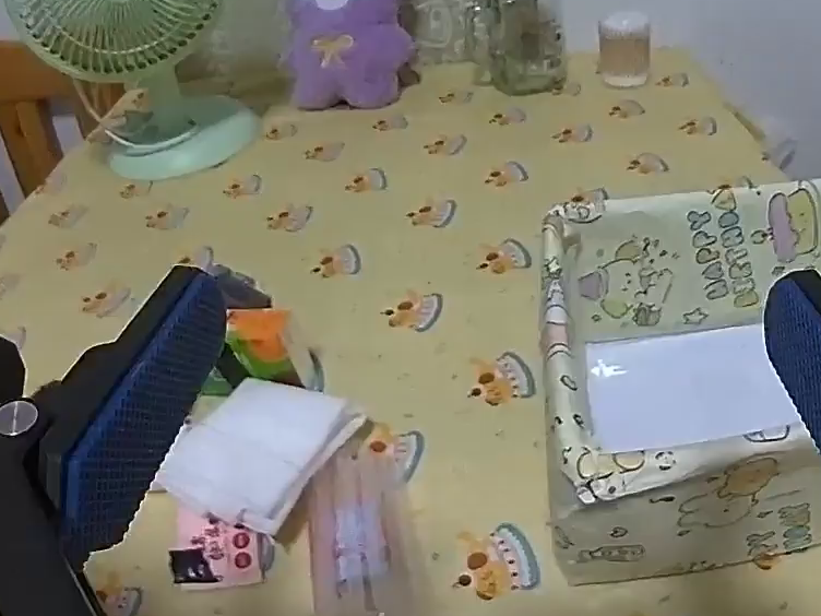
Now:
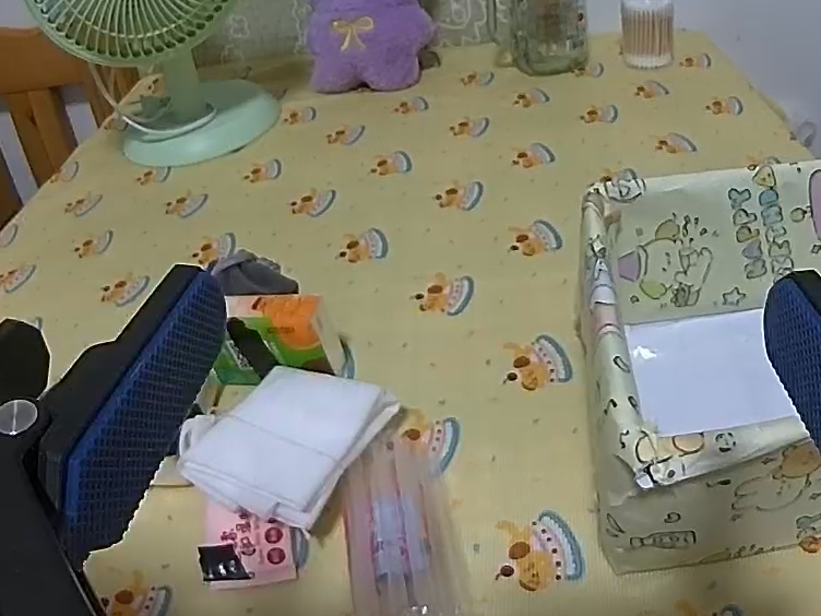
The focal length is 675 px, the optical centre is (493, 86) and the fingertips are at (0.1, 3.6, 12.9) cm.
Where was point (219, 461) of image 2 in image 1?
[193, 468]
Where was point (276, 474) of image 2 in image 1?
[247, 481]
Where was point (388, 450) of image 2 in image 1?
[352, 461]
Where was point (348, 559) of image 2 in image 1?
[311, 565]
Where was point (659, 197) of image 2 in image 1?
[619, 218]
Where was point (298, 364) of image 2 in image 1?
[268, 376]
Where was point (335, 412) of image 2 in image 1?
[303, 423]
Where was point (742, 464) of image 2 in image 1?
[685, 482]
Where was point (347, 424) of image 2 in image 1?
[314, 435]
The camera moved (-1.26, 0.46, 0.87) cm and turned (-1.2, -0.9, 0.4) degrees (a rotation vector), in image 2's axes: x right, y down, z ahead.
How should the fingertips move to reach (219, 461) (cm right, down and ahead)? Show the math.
Same point in image 1: (193, 468)
Lens distortion: too large to triangulate
Estimated depth: about 24.0 cm
Right of the camera: about -11.7 cm
Down from the camera: about 16.1 cm
Offset = (right, down, depth) - fingertips = (-11.7, 16.1, 24.0) - (0.1, 3.6, 12.9) = (-11.8, 12.5, 11.1) cm
Between the fingers? no
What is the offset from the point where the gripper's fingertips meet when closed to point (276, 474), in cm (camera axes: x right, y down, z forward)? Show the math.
Same point in image 1: (247, 481)
Lens distortion: too large to triangulate
Estimated depth: about 23.5 cm
Right of the camera: about -8.9 cm
Down from the camera: about 16.0 cm
Offset = (right, down, depth) - fingertips = (-8.9, 16.0, 23.5) - (0.1, 3.6, 12.9) = (-9.0, 12.4, 10.6) cm
Between the fingers? no
